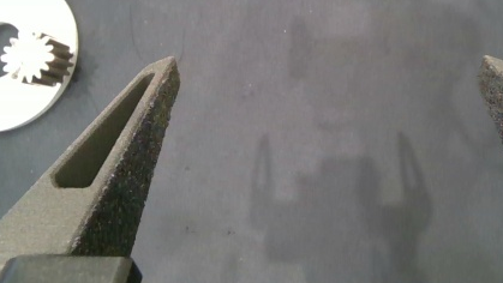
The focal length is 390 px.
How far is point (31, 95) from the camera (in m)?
0.32
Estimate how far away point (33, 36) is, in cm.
29.8
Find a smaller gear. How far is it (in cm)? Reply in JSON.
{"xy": [37, 56], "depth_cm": 29.4}
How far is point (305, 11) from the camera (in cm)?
31.5
